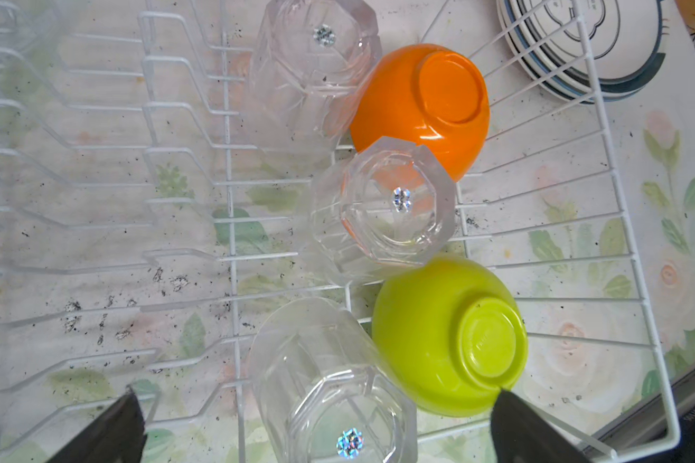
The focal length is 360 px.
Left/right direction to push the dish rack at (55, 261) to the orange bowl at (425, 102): right.
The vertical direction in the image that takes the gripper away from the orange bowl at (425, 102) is down.
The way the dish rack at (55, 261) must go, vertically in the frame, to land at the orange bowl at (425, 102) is up.
